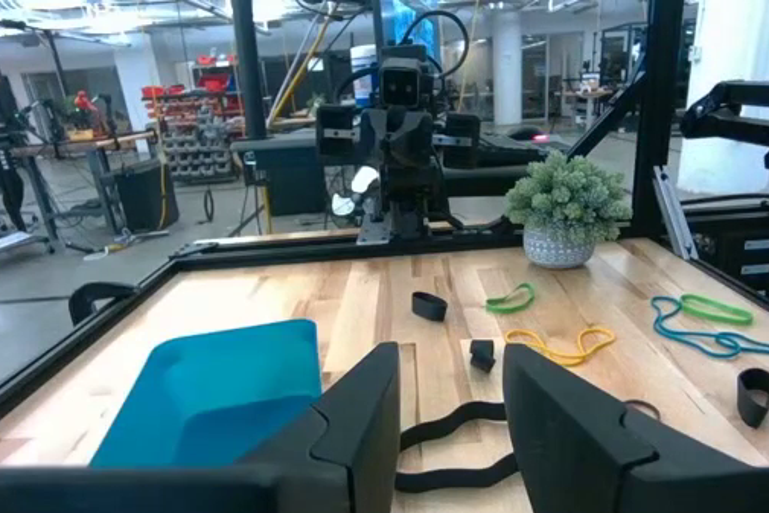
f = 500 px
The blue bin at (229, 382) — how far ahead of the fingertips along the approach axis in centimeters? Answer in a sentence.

To be level with the blue bin at (229, 382), the gripper must still advance 20.8 cm.

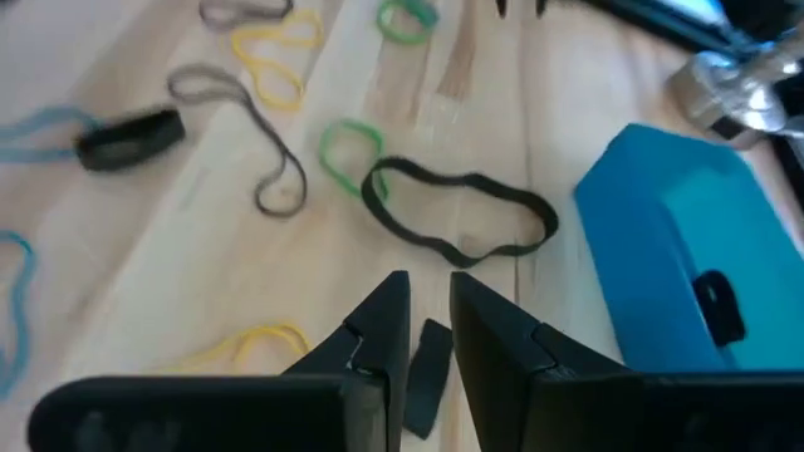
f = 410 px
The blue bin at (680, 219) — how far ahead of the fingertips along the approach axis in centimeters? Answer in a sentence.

To be level with the blue bin at (680, 219), the gripper must still advance 24.5 cm.

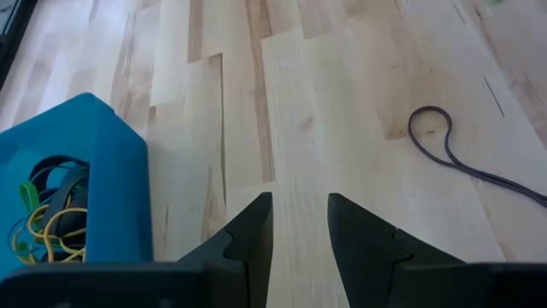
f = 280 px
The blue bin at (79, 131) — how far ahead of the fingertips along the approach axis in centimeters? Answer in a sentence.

To be level with the blue bin at (79, 131), the gripper must still advance 14.6 cm.

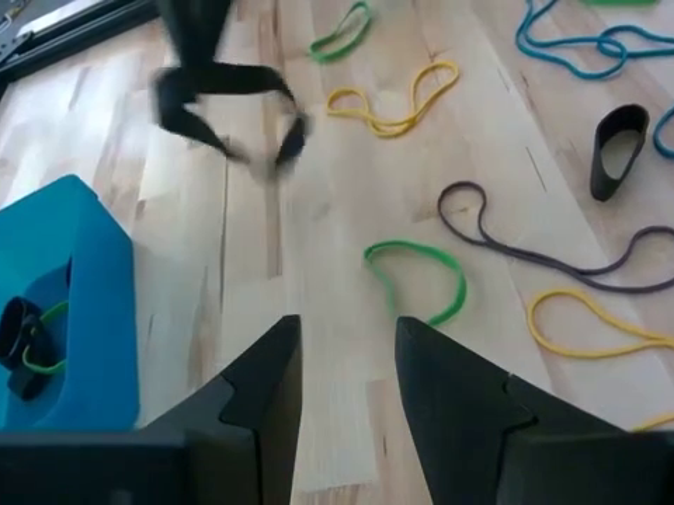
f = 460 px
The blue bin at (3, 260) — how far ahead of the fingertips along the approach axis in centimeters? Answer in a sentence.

To be level with the blue bin at (3, 260), the gripper must still advance 24.2 cm.

